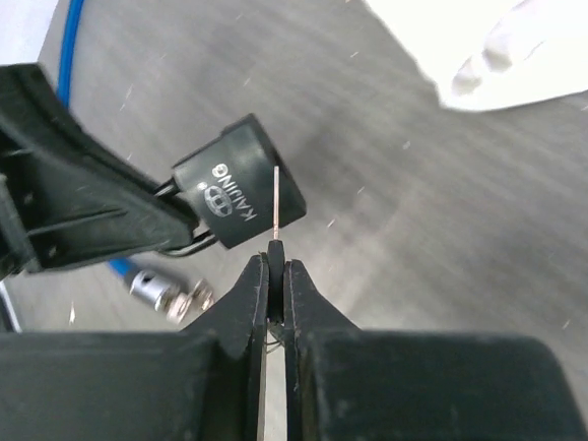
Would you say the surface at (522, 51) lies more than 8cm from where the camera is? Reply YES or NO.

YES.

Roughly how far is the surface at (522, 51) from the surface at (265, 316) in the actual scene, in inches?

6.1in.

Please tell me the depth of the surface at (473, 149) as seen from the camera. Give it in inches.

7.8in.

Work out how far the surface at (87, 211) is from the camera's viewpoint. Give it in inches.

7.7in.

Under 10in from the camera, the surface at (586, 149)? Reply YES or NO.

YES.

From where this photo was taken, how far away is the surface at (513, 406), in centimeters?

3.1cm.

